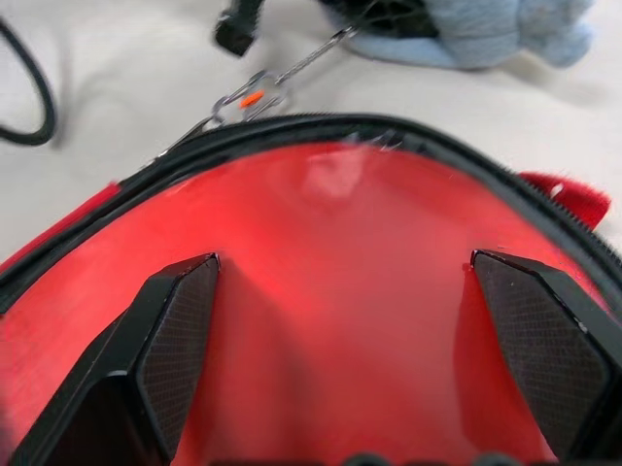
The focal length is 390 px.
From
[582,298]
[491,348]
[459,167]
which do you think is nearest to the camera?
[582,298]

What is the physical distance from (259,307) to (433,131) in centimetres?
8.2

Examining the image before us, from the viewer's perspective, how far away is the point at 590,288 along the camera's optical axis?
0.370 ft

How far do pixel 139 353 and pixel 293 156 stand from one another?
7.9 cm

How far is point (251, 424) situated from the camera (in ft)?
0.275

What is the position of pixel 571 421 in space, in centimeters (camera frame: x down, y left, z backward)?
(3.2, -4.6, -6.5)

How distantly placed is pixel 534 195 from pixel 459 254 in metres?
0.030

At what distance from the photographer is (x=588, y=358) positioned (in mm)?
62

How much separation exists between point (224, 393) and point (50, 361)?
0.046 meters

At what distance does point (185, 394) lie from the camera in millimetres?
75

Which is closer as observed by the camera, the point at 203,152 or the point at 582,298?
the point at 582,298

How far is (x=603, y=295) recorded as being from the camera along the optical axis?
11.2 centimetres

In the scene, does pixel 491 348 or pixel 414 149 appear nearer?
pixel 491 348

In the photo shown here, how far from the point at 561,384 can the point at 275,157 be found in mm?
93

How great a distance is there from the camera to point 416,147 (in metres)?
0.127

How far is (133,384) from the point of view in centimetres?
5.9

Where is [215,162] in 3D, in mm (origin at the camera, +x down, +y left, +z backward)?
(-24, 30, -128)

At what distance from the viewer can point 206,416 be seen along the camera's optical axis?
0.277 ft

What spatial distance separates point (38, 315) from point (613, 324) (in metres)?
0.129

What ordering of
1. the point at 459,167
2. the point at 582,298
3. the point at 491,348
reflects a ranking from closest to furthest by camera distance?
the point at 582,298 → the point at 491,348 → the point at 459,167

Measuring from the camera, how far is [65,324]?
10.0cm

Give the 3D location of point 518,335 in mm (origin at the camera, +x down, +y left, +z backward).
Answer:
(22, -46, -82)

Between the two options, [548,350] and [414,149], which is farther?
[414,149]
